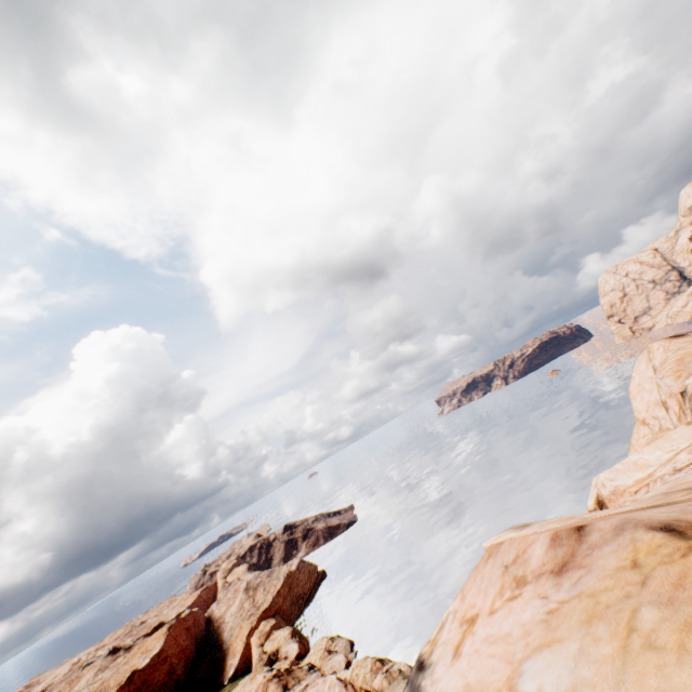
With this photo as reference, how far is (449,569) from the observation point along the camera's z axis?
2072 inches

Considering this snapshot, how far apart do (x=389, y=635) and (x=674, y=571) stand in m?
56.3

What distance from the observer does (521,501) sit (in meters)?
60.2

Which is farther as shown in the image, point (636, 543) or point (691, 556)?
point (636, 543)

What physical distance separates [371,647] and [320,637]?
13311mm

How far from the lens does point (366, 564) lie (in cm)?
7088

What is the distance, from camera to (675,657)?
7.00ft

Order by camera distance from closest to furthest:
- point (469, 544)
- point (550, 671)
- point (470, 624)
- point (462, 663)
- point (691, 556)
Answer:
1. point (691, 556)
2. point (550, 671)
3. point (462, 663)
4. point (470, 624)
5. point (469, 544)

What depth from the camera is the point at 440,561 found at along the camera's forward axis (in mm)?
56094

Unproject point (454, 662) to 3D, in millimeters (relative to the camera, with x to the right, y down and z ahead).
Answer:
(1388, 4038, 4418)

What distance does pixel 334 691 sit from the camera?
96.0 ft

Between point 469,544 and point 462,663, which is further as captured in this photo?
point 469,544

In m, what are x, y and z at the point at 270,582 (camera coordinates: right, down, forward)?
(-15.52, 48.78, 71.44)

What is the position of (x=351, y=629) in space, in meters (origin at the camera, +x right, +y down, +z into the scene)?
(0.89, 42.32, 51.59)

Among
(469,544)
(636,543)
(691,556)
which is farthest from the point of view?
(469,544)

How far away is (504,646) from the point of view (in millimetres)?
3770

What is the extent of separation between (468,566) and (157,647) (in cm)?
5166

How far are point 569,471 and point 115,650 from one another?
91.9 meters

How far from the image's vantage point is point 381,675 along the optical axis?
3378 centimetres

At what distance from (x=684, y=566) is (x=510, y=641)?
2028 millimetres

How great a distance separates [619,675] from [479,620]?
9.65ft

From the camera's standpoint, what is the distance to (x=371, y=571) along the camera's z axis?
6669 cm

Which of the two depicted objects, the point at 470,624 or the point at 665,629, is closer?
the point at 665,629
